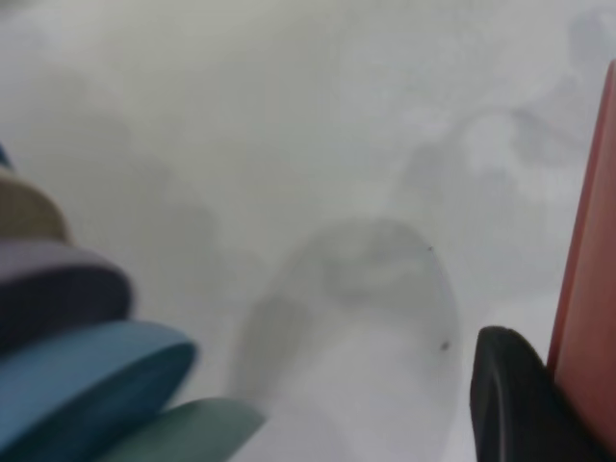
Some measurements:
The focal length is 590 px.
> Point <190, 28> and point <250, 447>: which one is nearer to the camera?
Point <250, 447>
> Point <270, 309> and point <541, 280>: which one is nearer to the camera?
Point <270, 309>
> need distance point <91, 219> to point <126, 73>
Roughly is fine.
Roughly 0.10 metres
